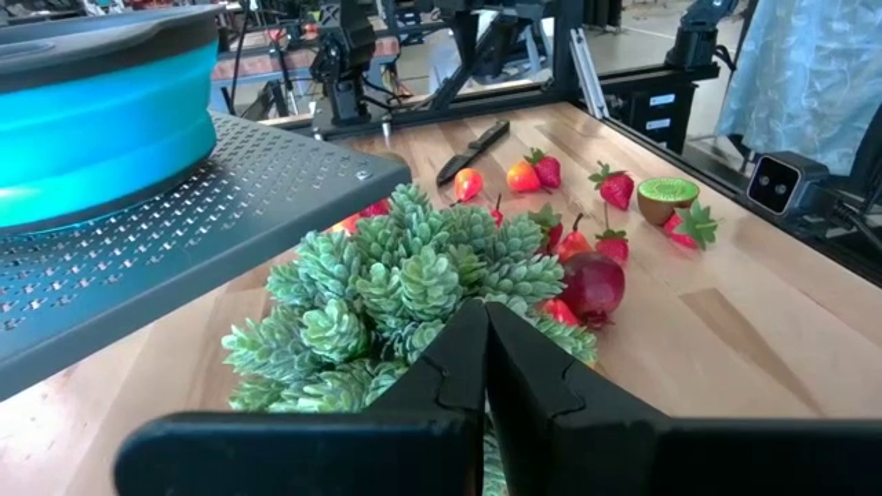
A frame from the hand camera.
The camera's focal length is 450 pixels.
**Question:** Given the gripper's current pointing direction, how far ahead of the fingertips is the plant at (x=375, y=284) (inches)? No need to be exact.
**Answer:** About 2 in

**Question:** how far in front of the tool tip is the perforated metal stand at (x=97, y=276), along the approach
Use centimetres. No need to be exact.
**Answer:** About 8 cm

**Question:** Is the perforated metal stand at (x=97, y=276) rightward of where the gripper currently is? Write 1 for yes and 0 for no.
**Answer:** 0

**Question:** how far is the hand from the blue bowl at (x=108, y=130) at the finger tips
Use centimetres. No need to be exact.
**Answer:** About 20 cm

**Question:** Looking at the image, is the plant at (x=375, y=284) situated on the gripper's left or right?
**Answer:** Left

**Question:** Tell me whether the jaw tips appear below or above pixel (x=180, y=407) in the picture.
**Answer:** Above

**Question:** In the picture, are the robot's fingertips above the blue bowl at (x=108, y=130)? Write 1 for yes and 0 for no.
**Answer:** 0

